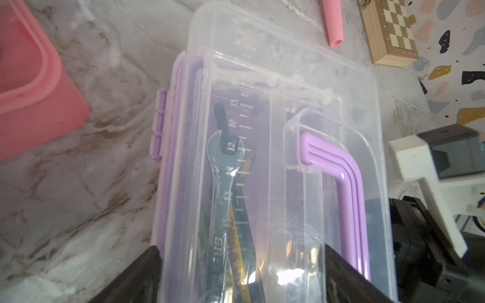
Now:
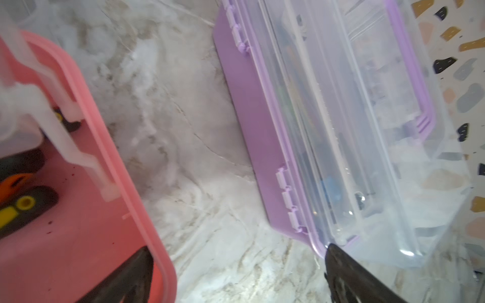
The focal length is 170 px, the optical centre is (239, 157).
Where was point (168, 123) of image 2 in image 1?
[105, 8]
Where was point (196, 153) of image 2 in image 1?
[137, 38]
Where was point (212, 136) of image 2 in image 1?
[153, 24]
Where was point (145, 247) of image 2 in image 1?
moved
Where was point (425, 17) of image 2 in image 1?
out of view
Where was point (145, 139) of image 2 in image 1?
[82, 20]
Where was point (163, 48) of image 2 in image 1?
out of view
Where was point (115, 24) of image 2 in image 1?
out of view
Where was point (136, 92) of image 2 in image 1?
out of view
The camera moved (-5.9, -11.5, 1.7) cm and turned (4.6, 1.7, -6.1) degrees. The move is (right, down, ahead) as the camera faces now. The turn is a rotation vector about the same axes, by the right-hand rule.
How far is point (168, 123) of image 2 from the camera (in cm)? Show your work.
In image 1: (105, 8)
Lens distortion: small, but non-square pixels can throw off triangulation
Depth ~ 16.8 cm
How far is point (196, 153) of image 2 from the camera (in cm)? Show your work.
In image 1: (137, 38)
Lens distortion: small, but non-square pixels can throw off triangulation
Depth ~ 17.5 cm
